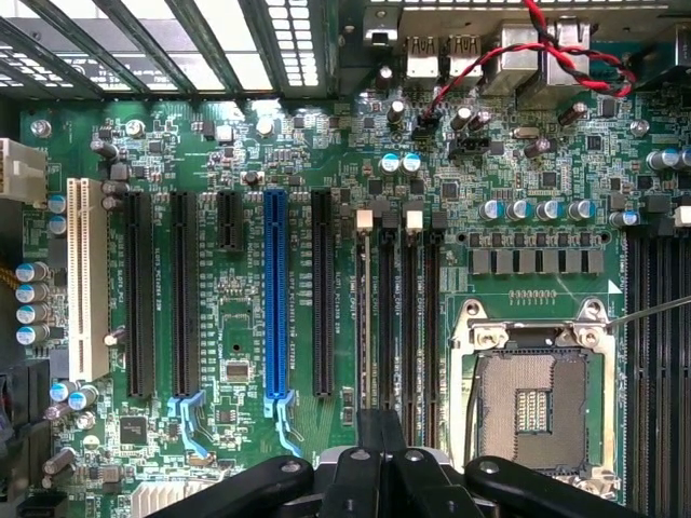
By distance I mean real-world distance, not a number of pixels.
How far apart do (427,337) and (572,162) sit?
0.342 feet

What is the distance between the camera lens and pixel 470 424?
166mm

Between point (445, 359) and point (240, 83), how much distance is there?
150 millimetres

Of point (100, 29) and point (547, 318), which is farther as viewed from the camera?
point (547, 318)

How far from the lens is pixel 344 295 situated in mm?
193

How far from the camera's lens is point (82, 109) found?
190 millimetres

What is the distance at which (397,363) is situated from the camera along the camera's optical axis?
192mm

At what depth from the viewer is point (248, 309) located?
192mm

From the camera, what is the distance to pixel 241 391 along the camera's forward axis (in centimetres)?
19.3

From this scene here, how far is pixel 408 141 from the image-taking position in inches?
7.57

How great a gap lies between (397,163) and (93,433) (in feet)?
0.602

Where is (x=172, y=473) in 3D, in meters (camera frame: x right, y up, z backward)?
(-0.079, -0.096, -0.193)

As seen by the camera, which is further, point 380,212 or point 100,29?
point 380,212

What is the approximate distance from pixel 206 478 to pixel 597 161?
230 millimetres

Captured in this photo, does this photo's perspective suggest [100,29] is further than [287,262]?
No

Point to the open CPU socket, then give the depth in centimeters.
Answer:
(534,405), 19.3 centimeters

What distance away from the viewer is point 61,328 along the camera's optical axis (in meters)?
0.190

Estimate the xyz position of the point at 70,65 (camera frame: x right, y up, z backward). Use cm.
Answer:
(-10.5, 7.6, -16.1)
